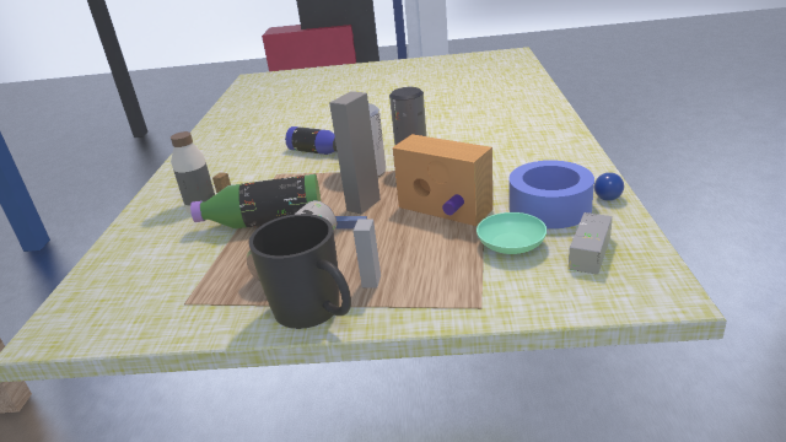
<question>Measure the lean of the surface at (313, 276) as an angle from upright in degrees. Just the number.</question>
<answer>3</answer>
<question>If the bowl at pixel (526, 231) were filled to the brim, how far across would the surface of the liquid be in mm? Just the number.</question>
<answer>83</answer>
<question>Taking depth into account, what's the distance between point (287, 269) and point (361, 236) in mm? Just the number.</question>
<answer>102</answer>
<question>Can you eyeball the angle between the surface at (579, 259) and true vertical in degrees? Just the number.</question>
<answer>0</answer>
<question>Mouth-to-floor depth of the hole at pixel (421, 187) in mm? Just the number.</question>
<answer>18</answer>
